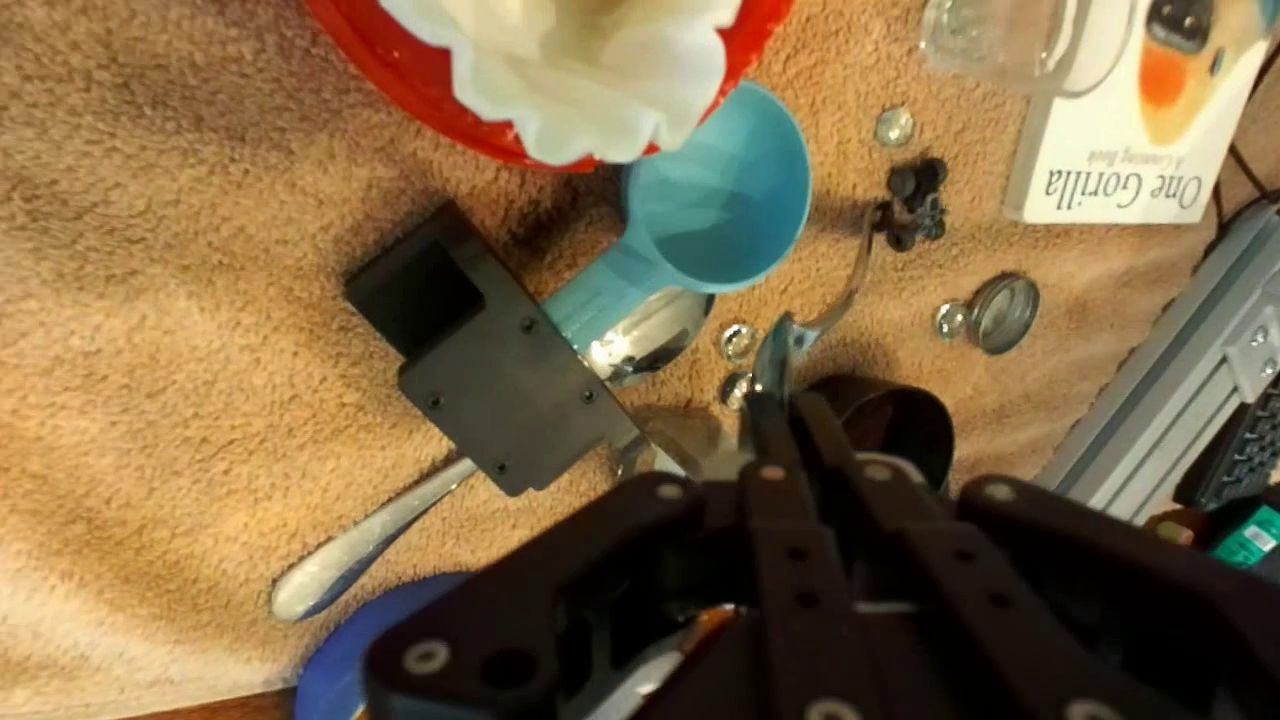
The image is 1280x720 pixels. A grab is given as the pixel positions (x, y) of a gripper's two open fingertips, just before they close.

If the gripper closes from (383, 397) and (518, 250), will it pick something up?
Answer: Yes

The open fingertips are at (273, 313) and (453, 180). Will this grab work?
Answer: No

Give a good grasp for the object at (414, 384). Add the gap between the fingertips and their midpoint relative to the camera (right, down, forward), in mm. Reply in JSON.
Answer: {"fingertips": [[405, 432], [570, 298]], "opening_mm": 69, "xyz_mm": [-52, 0, 243]}

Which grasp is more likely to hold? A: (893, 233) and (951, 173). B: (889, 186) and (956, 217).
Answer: B

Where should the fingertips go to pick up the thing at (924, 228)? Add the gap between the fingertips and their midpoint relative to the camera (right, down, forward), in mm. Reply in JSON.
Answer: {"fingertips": [[888, 197], [954, 208]], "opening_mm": 44, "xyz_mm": [127, -73, 336]}

